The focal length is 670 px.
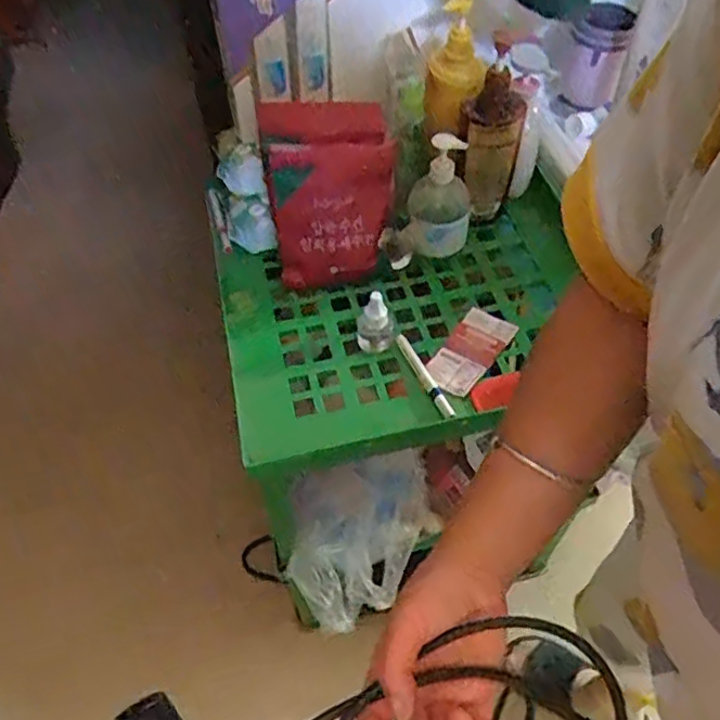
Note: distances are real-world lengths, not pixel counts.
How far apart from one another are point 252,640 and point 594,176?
1111 millimetres

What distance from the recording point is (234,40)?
0.778m

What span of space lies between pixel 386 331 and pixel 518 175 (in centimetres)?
30.1

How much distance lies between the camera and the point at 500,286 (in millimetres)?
869

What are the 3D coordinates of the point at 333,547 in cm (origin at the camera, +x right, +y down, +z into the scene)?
(-3.4, 24.0, 85.5)

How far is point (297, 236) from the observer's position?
0.816 metres

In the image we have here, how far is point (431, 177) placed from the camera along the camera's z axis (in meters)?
0.853

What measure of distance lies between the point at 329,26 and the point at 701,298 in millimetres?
647

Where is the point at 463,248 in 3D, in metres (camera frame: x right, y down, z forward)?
(0.141, -0.151, 0.905)

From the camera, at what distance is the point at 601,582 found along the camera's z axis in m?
0.764

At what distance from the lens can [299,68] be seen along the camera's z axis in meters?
0.826

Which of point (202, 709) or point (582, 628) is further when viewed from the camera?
point (202, 709)

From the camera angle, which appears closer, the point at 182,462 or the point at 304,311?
the point at 304,311

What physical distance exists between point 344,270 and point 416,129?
0.200m

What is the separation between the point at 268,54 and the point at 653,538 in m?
0.677

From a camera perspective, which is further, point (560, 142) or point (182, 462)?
point (182, 462)

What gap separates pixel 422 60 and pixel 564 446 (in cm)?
60.4

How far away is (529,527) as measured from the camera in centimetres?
43.2

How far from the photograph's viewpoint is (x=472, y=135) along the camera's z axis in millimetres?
827

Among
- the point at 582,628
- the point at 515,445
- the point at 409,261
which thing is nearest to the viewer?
the point at 515,445

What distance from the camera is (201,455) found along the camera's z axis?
48.81 inches

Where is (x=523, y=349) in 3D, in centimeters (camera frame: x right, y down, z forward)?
(19.7, -1.2, 80.3)

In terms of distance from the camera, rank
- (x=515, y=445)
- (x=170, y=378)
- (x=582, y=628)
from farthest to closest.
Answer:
(x=170, y=378) > (x=582, y=628) > (x=515, y=445)
